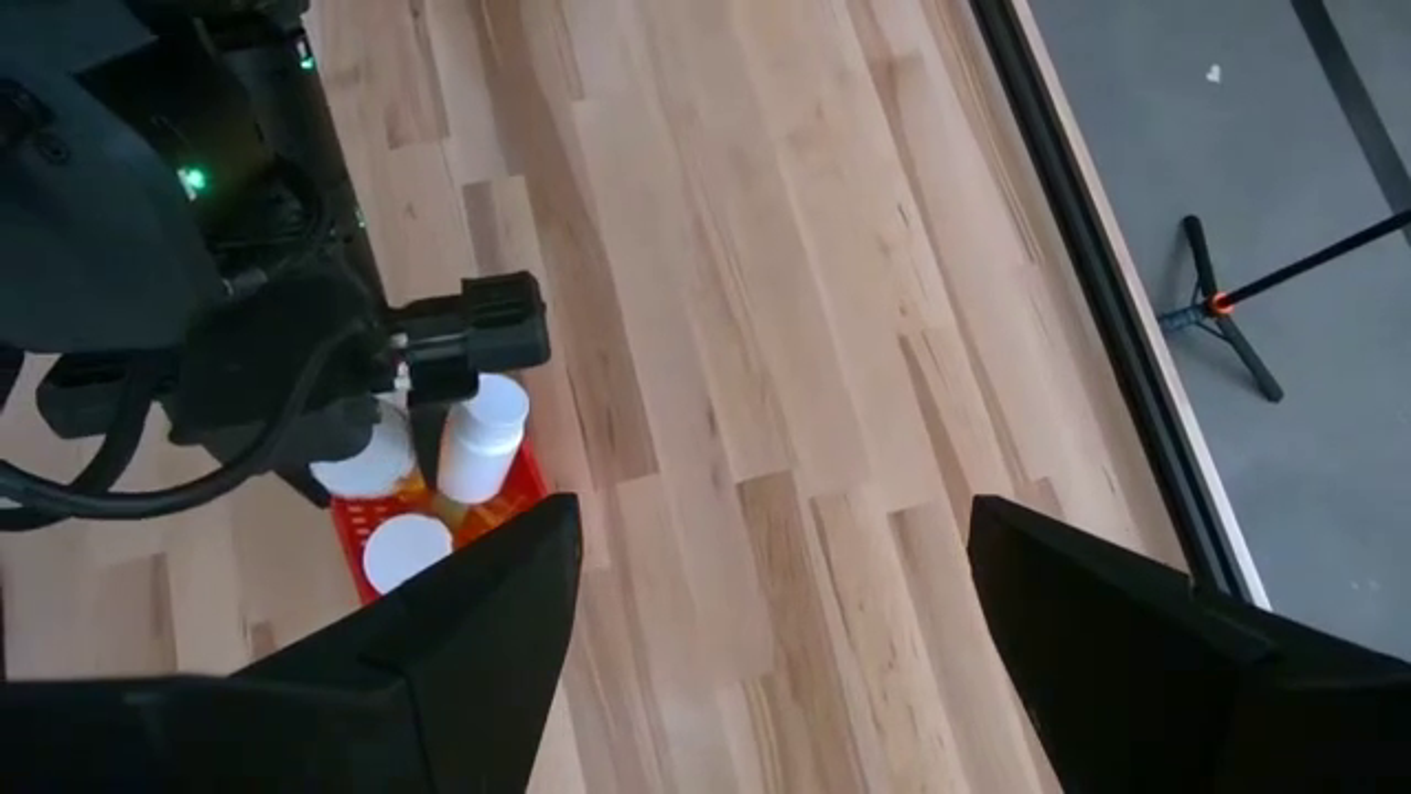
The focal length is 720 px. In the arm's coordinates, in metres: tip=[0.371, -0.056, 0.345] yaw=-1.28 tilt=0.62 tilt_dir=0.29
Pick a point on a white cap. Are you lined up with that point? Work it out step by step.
White cap: pixel (408, 543)
Going straight down, the gripper lands at: (732, 573)
Offset right in the picture ≈ -0.173 m
Offset up in the picture ≈ 0.013 m
Picture right, in the arm's axes = (cos(yaw), sin(yaw)) = (cos(-1.28), sin(-1.28)) = (0.287, -0.958)
Picture up, in the arm's axes = (-sin(yaw), cos(yaw)) = (0.958, 0.287)
Move = offset right · picture right + offset up · picture up = -0.173 · (0.287, -0.958) + 0.013 · (0.958, 0.287) = (-0.037, 0.169) m
Target = tip + move = (0.371, -0.056) + (-0.037, 0.169) = (0.334, 0.113) m
Distance to move = √((-0.037)² + 0.169²) = 0.173 m
Lined up (within 0.02 m)? 0.173 ≥ 0.02, so no
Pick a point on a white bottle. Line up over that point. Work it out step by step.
White bottle: pixel (481, 437)
Going straight down, the gripper lands at: (732, 573)
Offset right in the picture ≈ -0.133 m
Offset up in the picture ≈ 0.066 m
Picture right, in the arm's axes = (cos(yaw), sin(yaw)) = (cos(-1.28), sin(-1.28)) = (0.287, -0.958)
Picture up, in the arm's axes = (-sin(yaw), cos(yaw)) = (0.958, 0.287)
Move = offset right · picture right + offset up · picture up = -0.133 · (0.287, -0.958) + 0.066 · (0.958, 0.287) = (0.025, 0.146) m
Target = tip + move = (0.371, -0.056) + (0.025, 0.146) = (0.396, 0.090) m
Distance to move = √(0.025² + 0.146²) = 0.148 m
Lined up to begin with (within 0.02 m)? 0.148 ≥ 0.02, so no
